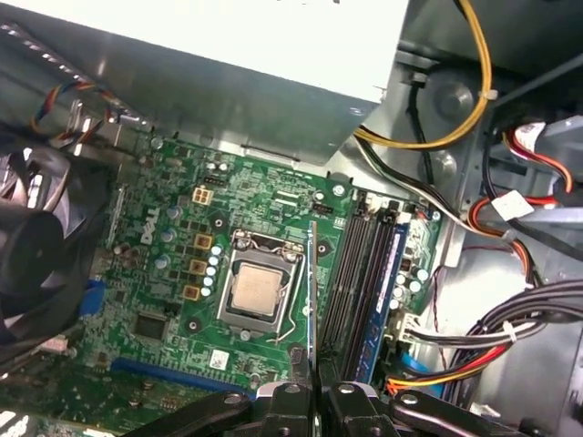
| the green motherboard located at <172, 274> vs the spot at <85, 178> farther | The green motherboard located at <172, 274> |
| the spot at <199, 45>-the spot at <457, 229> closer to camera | The spot at <199, 45> |
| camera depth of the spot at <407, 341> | 238 millimetres |
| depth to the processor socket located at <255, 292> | 251 millimetres |
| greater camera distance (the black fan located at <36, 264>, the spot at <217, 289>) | The spot at <217, 289> |
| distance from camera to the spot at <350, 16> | 114 millimetres |
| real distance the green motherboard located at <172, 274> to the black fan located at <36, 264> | 105 millimetres |
